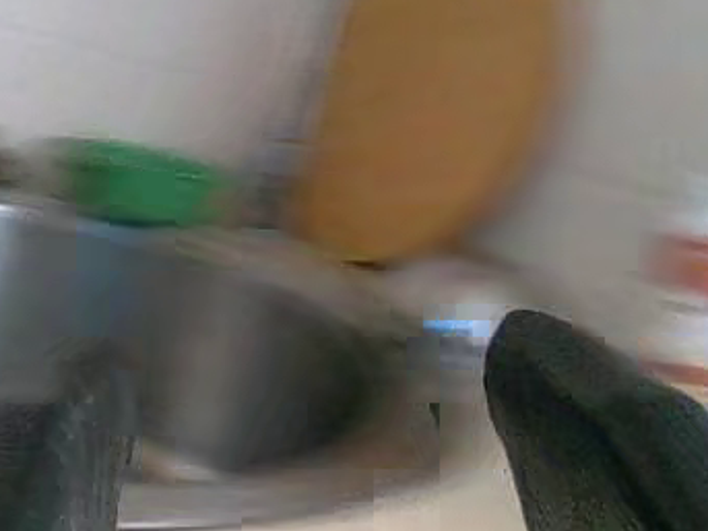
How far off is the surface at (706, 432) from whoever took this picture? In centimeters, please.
Around 7.3 cm.
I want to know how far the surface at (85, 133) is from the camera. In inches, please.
Close to 28.5 in.
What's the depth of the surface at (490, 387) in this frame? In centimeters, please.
It's 10.5 cm away.
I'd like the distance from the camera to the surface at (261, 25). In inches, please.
30.8 in, roughly.
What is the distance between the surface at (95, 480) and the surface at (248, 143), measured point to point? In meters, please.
Best guess: 0.747 m.
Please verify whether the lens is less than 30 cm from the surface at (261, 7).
No
